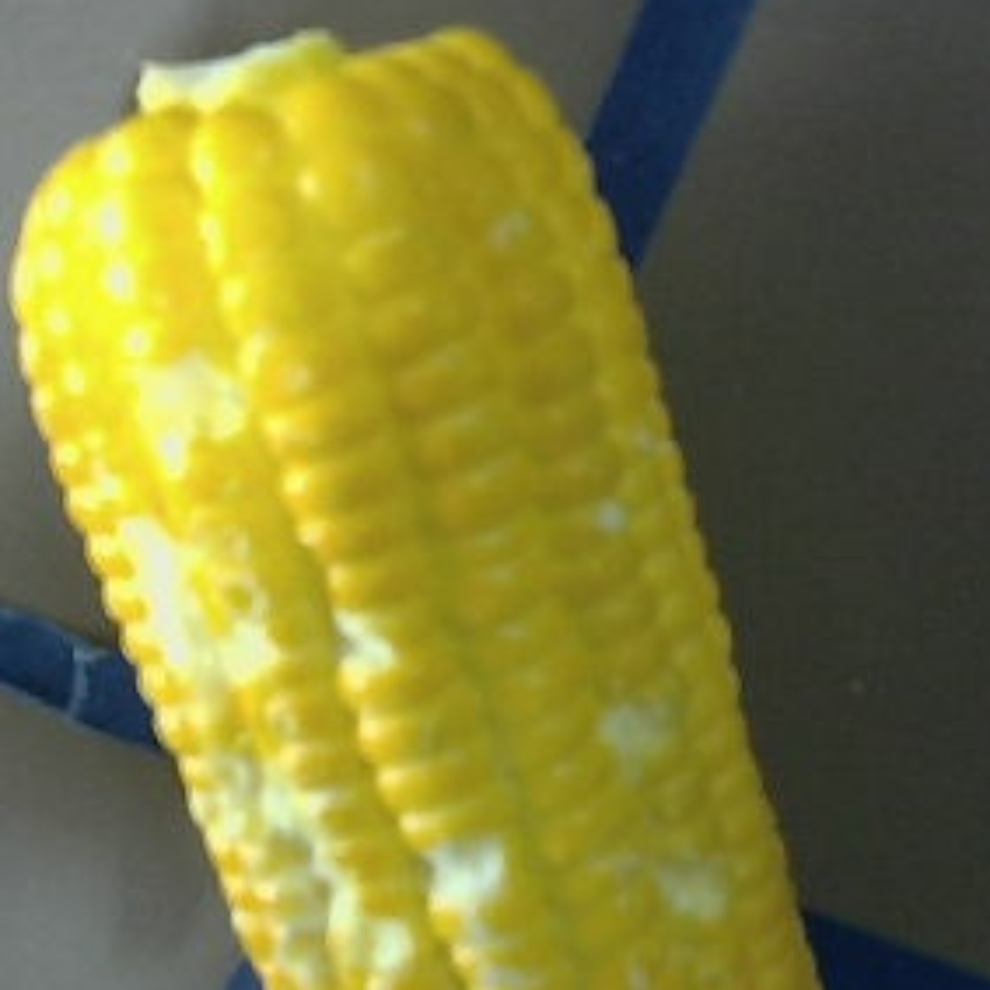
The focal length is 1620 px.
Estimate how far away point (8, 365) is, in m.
0.165
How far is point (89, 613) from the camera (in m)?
0.171
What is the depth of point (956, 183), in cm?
16.0
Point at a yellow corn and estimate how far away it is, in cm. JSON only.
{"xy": [344, 390], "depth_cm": 11.5}
